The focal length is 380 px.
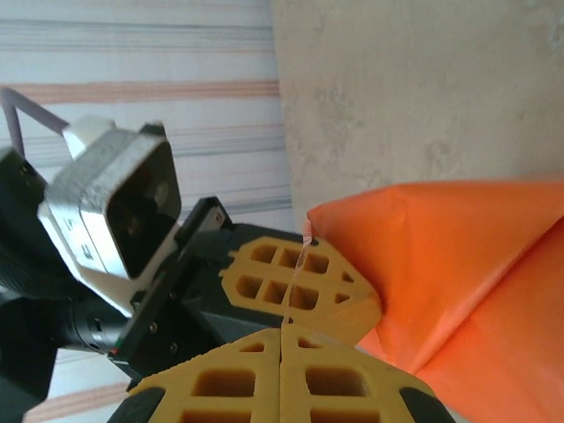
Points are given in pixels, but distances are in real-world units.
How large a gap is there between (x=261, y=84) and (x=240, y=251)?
2.030ft

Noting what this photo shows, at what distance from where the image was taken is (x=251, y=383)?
0.07 m

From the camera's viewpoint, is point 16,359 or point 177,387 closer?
point 177,387

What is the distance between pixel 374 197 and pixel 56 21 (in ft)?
2.25

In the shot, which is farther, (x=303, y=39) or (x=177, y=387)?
(x=303, y=39)

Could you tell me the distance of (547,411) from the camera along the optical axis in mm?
90

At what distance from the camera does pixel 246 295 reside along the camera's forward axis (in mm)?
158

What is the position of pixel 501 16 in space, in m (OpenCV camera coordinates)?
(0.148, -0.132, 0.253)

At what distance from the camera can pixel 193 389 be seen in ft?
0.21

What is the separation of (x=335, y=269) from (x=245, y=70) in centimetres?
63.9

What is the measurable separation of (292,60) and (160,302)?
0.55 m

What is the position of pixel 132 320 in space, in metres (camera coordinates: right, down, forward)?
(-0.060, 0.044, 0.151)

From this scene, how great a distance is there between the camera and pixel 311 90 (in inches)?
22.21

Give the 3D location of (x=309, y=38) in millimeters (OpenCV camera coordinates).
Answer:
(40, -253, 550)

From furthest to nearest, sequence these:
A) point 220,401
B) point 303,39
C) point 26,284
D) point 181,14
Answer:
point 181,14
point 303,39
point 26,284
point 220,401

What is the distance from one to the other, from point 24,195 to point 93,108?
52.5 centimetres

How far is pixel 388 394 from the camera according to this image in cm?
6.2

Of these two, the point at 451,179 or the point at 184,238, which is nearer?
the point at 184,238

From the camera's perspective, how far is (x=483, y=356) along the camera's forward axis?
4.18 inches

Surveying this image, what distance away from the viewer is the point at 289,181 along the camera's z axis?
748mm

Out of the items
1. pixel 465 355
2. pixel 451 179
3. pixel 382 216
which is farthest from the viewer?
pixel 451 179

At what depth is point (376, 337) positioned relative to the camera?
0.518ft

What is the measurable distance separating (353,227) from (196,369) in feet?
0.37
